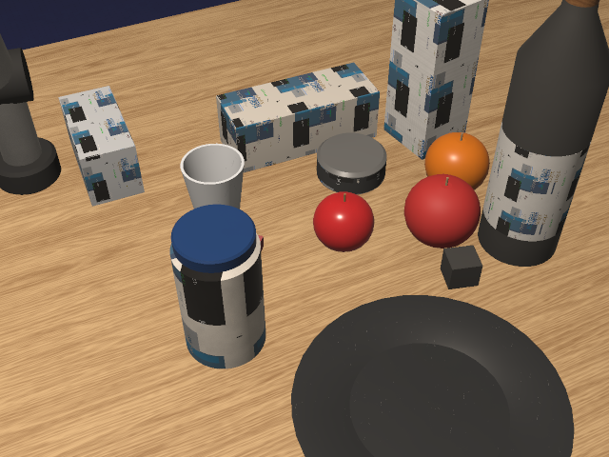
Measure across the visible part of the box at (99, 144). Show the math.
Real size ~ 6.6 cm
Edge pixels: (74, 153), (129, 135)
Size in the image = sqrt((129 - 74)**2 + (153 - 135)**2) = 58 px
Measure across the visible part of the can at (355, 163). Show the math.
Real size ~ 8.2 cm
Edge pixels: (317, 159), (385, 167)
Size in the image = sqrt((385 - 317)**2 + (167 - 159)**2) = 68 px
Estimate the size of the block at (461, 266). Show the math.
Real size ~ 4.5 cm
Edge pixels: (440, 269), (481, 264)
Size in the image = sqrt((481 - 440)**2 + (269 - 264)**2) = 41 px
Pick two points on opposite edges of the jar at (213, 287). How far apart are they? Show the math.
Real size ~ 7.7 cm
Edge pixels: (177, 294), (262, 278)
Size in the image = sqrt((262 - 177)**2 + (294 - 278)**2) = 86 px
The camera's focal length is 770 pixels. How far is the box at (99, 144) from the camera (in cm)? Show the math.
Distance from the camera = focal length * real size / size in the image = 770 * 6.6 / 58 = 87.6 cm
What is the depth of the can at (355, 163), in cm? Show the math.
Distance from the camera = focal length * real size / size in the image = 770 * 8.2 / 68 = 92.9 cm
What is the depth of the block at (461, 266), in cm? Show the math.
Distance from the camera = focal length * real size / size in the image = 770 * 4.5 / 41 = 84.5 cm
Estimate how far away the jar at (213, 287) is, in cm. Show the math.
Distance from the camera = focal length * real size / size in the image = 770 * 7.7 / 86 = 68.9 cm
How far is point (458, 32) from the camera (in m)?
0.867
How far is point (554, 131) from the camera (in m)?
0.715
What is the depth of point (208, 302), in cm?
67.2
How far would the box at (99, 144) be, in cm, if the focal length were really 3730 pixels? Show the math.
Distance from the camera = focal length * real size / size in the image = 3730 * 6.6 / 58 = 424.4 cm
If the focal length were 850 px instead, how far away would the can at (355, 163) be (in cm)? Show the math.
Distance from the camera = focal length * real size / size in the image = 850 * 8.2 / 68 = 102.5 cm
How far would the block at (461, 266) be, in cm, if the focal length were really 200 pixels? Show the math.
Distance from the camera = focal length * real size / size in the image = 200 * 4.5 / 41 = 22.0 cm
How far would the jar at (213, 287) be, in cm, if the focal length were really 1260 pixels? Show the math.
Distance from the camera = focal length * real size / size in the image = 1260 * 7.7 / 86 = 112.8 cm
